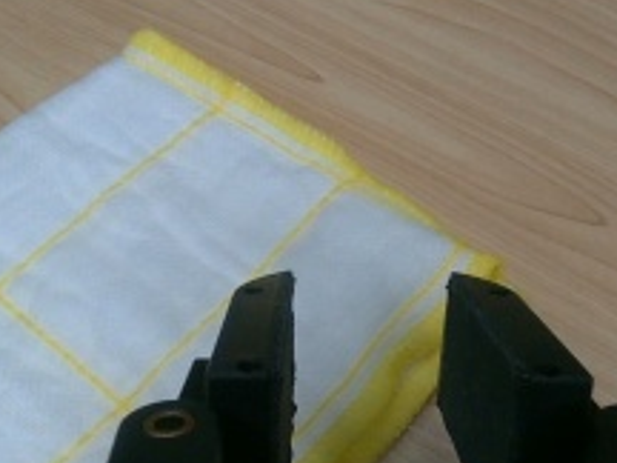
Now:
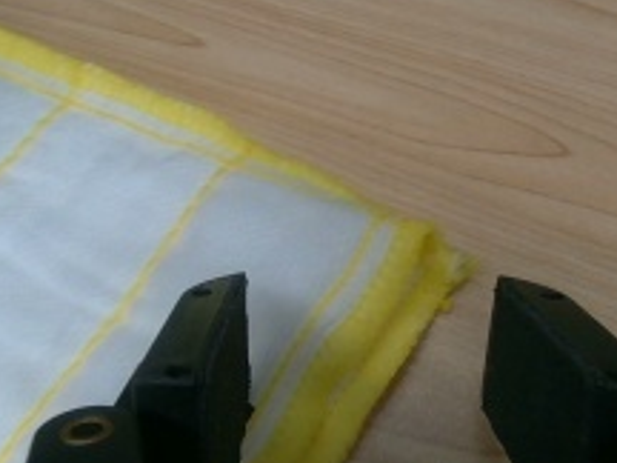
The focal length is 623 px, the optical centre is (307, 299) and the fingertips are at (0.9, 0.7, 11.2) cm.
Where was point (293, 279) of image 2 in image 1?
[392, 278]
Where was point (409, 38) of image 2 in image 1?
[490, 108]
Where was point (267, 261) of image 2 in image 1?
[374, 261]
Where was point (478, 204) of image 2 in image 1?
[530, 250]
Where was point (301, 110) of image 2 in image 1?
[401, 150]
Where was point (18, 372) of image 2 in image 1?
[169, 313]
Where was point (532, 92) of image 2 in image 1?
[583, 171]
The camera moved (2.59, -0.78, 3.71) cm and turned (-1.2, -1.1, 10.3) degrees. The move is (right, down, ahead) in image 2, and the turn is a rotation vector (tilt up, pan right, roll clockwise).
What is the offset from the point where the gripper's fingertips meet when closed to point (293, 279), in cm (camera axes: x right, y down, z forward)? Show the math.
Match in image 1: (392, 278)
Lens distortion: small
Corrected for the turn = (392, 278) rotated by (1.2, 1.1, -10.3) degrees = (398, 249)
Parallax in x = 398 − 293 = 105 px
Pixels from centre = 398 − 307 = 91 px
Depth = (focal length × move right − pixels from centre × move ahead) ÷ parallax = (623 × 2.59 − 91 × 3.71) ÷ 105 = (1613.57 − 337.61) ÷ 105 = 1275.96 ÷ 105 = 12.2 cm
Right of the camera = (x − centre x) × depth ÷ focal length = (293 − 307) × 12.2 ÷ 623 = -0.3 cm
Down from the camera = (y − centre y) × depth ÷ focal length = (279 − 299) × 12.2 ÷ 623 = -0.4 cm
Offset = (right, down, depth) − fingertips = (-0.3, -0.4, 12.2) − (0.9, 0.7, 11.2) = (-1.2, -1.1, 1.0) cm
Between the fingers? maybe
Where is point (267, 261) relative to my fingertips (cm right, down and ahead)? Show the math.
Match in image 1: (374, 261)
Lens distortion: small
Corrected for the turn = (374, 261) rotated by (1.2, 1.1, -10.3) degrees = (377, 235)
Parallax in x = 377 − 267 = 110 px
Pixels from centre = 377 − 307 = 70 px
Depth = (focal length × move right − pixels from centre × move ahead) ÷ parallax = (623 × 2.59 − 70 × 3.71) ÷ 110 = (1613.57 − 259.7) ÷ 110 = 1353.87 ÷ 110 = 12.3 cm
Right of the camera = (x − centre x) × depth ÷ focal length = (267 − 307) × 12.3 ÷ 623 = -0.8 cm
Down from the camera = (y − centre y) × depth ÷ focal length = (261 − 299) × 12.3 ÷ 623 = -0.8 cm
Offset = (right, down, depth) − fingertips = (-0.8, -0.8, 12.3) − (0.9, 0.7, 11.2) = (-1.7, -1.5, 1.1) cm
Between the fingers? maybe
